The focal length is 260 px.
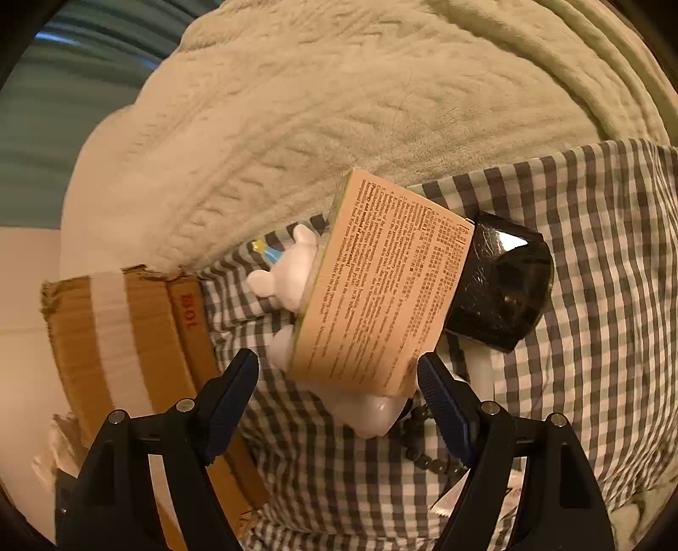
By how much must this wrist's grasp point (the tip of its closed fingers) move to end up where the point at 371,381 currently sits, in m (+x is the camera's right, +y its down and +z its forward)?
(0.016, 0.013, -0.004)

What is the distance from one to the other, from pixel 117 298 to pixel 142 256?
0.449 feet

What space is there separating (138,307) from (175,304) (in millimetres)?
38

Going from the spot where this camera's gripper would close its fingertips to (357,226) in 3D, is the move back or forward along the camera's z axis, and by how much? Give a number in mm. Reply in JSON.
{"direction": "back", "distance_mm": 19}

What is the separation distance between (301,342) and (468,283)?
0.090 meters

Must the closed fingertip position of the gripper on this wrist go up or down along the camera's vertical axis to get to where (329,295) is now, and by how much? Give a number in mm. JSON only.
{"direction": "up", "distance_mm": 32}

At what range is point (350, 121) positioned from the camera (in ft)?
0.453

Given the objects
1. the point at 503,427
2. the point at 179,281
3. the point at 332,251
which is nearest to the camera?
the point at 503,427

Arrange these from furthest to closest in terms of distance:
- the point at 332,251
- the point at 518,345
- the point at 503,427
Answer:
the point at 518,345 → the point at 332,251 → the point at 503,427

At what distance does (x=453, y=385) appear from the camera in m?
0.087

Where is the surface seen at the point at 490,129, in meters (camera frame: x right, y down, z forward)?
(0.088, -0.089, 0.112)

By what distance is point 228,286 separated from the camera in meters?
0.215

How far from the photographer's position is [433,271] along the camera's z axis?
0.400ft

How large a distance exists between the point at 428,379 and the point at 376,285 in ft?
0.155

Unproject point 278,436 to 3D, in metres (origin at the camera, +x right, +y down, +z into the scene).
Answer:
(-0.056, 0.142, 0.210)

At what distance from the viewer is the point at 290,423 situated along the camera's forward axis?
20.5 centimetres

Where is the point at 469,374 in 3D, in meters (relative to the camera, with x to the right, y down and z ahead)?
(0.086, 0.059, 0.150)

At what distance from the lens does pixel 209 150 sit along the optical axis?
18.8cm

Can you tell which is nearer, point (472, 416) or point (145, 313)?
point (472, 416)

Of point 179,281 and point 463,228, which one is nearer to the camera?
point 463,228

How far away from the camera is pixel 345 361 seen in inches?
4.73

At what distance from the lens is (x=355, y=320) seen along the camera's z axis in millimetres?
117

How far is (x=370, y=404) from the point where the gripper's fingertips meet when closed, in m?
0.042

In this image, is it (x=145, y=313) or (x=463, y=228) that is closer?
(x=463, y=228)

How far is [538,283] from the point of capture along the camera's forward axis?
0.345 ft

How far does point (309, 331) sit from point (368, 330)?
27 mm

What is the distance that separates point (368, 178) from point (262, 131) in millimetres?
104
